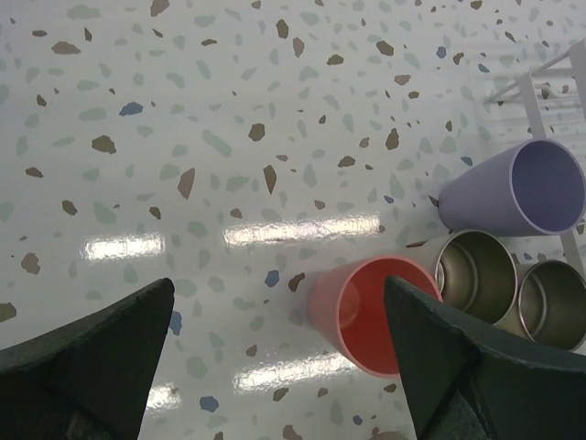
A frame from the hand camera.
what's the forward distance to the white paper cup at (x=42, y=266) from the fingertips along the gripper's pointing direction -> I don't see the white paper cup anywhere in the frame.
